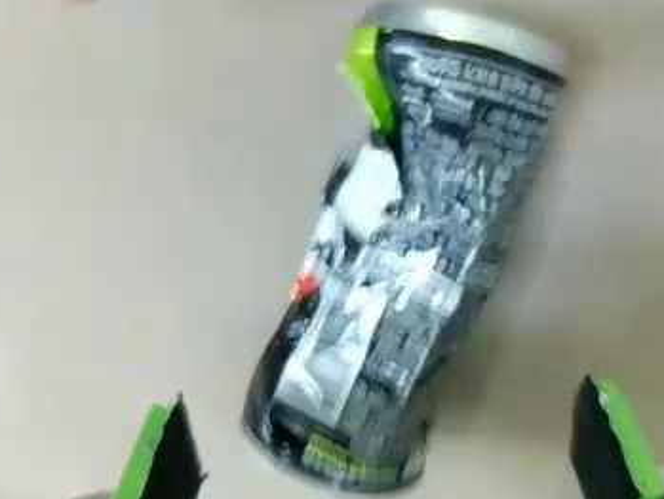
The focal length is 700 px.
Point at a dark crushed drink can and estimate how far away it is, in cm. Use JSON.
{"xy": [461, 88], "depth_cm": 13.8}
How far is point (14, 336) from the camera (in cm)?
26.1
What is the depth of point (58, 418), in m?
0.257
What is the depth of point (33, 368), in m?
0.259
